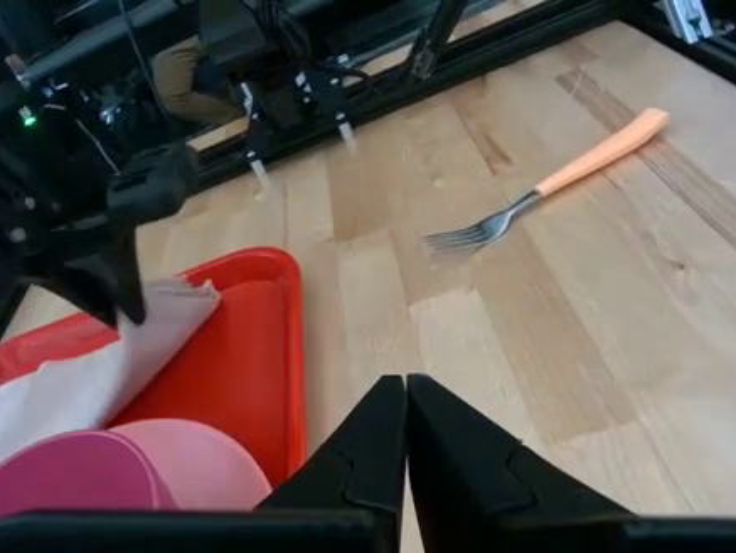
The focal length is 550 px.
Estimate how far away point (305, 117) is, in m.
0.61
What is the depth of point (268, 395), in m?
0.37
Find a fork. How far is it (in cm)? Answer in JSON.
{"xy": [630, 137], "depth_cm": 39.8}
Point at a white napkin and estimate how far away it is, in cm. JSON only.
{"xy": [66, 398], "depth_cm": 40.5}
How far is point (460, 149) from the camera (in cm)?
49.5
